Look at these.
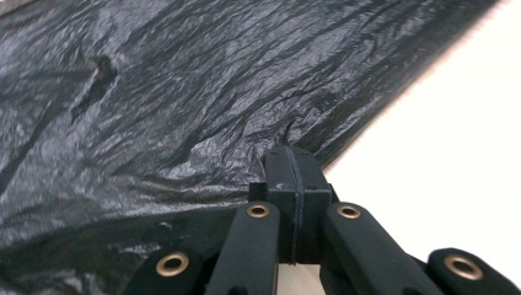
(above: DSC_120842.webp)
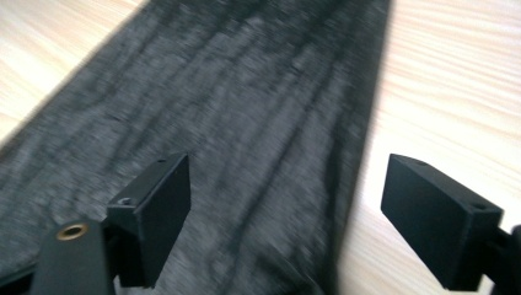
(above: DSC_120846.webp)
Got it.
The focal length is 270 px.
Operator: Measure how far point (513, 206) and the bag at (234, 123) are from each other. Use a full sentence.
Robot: Going straight from point (513, 206) to the bag at (234, 123) covers 168 millimeters.
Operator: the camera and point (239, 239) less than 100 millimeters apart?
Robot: No.
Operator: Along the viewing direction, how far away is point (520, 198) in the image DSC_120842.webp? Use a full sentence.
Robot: The distance between the lens and point (520, 198) in the image DSC_120842.webp is 123 millimeters.
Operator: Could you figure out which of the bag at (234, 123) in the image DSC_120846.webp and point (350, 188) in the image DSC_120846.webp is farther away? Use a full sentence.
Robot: Looking at the bag at (234, 123) in the image DSC_120846.webp and point (350, 188) in the image DSC_120846.webp, the one further back is the bag at (234, 123) in the image DSC_120846.webp.
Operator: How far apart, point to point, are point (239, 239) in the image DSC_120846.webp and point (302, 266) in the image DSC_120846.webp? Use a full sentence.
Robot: The actual distance between point (239, 239) in the image DSC_120846.webp and point (302, 266) in the image DSC_120846.webp is close to 37 millimeters.
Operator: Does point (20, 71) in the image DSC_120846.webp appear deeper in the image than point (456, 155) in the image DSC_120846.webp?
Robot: Yes.
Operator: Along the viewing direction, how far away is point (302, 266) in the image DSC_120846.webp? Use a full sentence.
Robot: From where the picture was taken, point (302, 266) in the image DSC_120846.webp is about 140 millimeters away.
